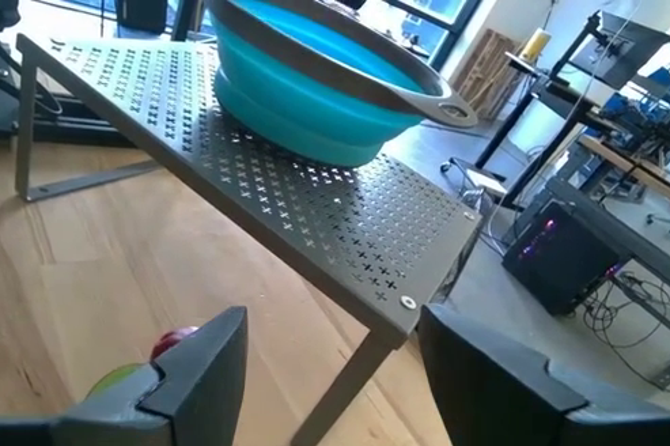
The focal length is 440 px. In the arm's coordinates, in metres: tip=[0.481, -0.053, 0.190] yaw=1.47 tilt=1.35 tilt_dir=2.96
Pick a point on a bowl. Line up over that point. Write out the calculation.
Bowl: at (322, 83)
Going straight down, the gripper lands: below the picture
Error right in the picture ≈ -0.002 m
Error up in the picture ≈ 0.180 m
Picture right, in the arm's axes = (cos(yaw), sin(yaw)) = (cos(1.47), sin(1.47)) = (0.101, 0.995)
Picture up, in the arm's axes = (-sin(yaw), cos(yaw)) = (-0.995, 0.101)
Move = error right · picture right + error up · picture up = -0.002 · (0.101, 0.995) + 0.180 · (-0.995, 0.101) = (-0.179, 0.016) m
Goal = tip + move = (0.481, -0.053) + (-0.179, 0.016) = (0.302, -0.037) m
Distance to move = √((-0.179)² + 0.016²) = 0.180 m
Lined up to begin with (within 0.02 m)? 0.180 ≥ 0.02, so no
